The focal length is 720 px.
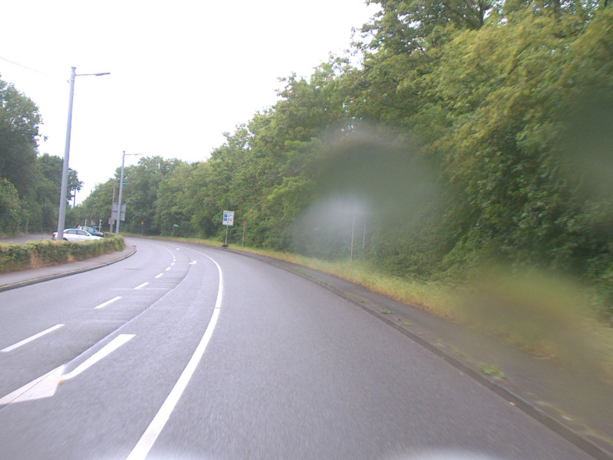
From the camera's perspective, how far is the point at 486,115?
15177mm

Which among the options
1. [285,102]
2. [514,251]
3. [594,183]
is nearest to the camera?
[594,183]

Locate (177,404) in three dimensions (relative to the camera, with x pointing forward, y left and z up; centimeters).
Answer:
(671, 121, -156)

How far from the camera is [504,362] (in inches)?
348

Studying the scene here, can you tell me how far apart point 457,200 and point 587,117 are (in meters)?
10.5

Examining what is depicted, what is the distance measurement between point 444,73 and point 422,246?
28.5 ft

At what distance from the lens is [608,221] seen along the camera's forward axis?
38.3 feet

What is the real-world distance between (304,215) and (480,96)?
31.1m

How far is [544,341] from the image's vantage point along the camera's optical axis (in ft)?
32.5

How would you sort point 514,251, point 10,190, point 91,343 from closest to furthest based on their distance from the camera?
point 91,343
point 514,251
point 10,190

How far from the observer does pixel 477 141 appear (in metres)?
14.8

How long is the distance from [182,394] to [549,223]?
29.5ft

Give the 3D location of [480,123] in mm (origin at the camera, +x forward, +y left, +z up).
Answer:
(15111, -3650, 2129)

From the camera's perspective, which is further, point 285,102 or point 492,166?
point 285,102

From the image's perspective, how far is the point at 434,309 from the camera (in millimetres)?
15528

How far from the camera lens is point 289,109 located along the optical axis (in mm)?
52698

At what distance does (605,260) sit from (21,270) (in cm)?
2001

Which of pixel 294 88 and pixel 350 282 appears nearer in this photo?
pixel 350 282

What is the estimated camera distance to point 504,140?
1462cm

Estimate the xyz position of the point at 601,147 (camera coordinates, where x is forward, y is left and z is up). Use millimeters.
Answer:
(11917, -4864, 1288)

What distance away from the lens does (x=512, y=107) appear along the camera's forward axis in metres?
13.9

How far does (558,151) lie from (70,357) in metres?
8.20

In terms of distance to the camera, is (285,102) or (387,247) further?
(285,102)
